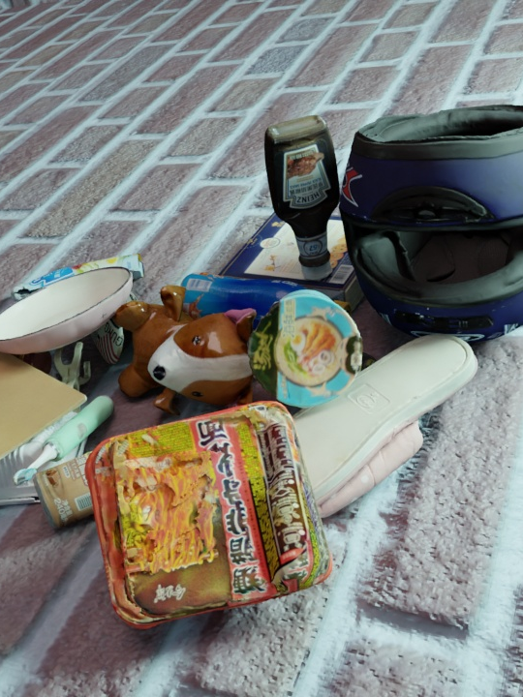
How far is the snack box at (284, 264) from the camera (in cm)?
116.4
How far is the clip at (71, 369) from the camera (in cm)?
105.7
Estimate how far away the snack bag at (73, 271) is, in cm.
125.8
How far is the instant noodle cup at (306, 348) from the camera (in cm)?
90.4
